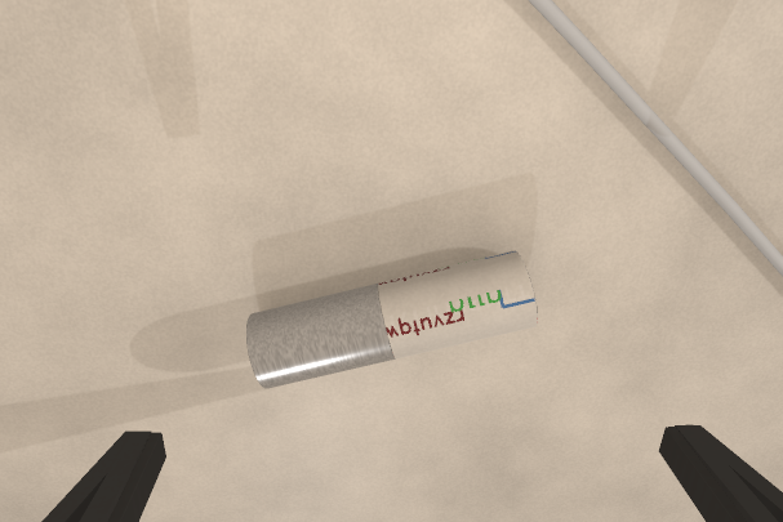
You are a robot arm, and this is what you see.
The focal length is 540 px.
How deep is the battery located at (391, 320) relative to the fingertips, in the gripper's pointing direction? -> Still 0.025 m.
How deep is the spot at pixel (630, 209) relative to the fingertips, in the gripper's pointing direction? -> Still 0.043 m.
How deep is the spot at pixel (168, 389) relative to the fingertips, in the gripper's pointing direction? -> Still 0.041 m.
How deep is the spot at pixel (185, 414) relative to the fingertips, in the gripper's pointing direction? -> Still 0.042 m.
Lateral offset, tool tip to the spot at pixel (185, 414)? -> 0.059 m left or so.
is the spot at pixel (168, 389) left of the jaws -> yes
